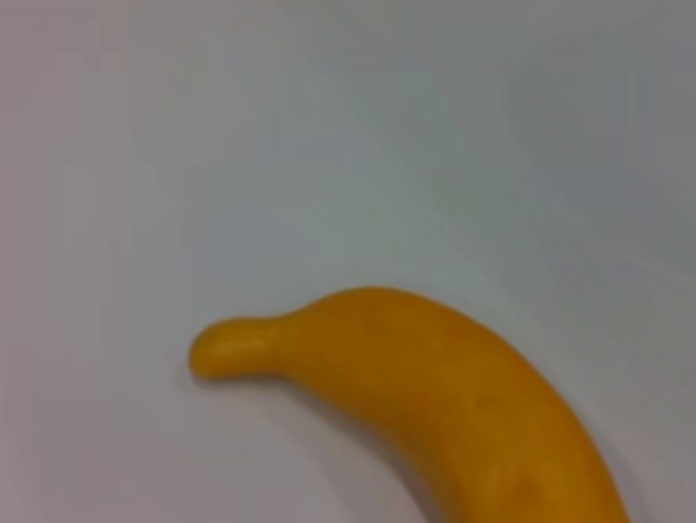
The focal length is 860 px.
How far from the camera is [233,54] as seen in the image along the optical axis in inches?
13.79

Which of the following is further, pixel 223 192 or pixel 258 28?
pixel 258 28

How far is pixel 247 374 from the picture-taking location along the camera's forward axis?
240mm

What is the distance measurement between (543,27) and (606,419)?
185mm

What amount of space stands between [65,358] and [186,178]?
80 mm

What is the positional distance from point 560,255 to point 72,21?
230mm

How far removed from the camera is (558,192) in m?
0.296

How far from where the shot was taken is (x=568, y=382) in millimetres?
246

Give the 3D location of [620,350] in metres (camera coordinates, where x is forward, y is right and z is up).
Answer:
(0.253, 0.079, -0.026)

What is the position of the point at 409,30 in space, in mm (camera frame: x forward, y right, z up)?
(358, 26, 97)

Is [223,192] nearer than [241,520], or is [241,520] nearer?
[241,520]

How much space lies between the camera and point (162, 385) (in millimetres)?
248

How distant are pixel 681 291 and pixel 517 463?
0.337 ft

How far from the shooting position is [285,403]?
244 millimetres

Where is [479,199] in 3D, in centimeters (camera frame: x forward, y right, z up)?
(29.4, 4.5, 2.1)

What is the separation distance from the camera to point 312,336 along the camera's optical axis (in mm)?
231

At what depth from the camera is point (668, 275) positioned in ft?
0.889

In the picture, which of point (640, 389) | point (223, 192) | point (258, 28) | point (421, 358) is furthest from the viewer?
point (258, 28)

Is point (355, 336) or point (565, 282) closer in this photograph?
point (355, 336)

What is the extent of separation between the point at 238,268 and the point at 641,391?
126 millimetres

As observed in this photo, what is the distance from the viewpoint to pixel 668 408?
9.47 inches

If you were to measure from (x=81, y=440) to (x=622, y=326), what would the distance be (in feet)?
0.521

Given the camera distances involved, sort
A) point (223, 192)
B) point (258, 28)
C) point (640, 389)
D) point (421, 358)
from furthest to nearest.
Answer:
point (258, 28) → point (223, 192) → point (640, 389) → point (421, 358)
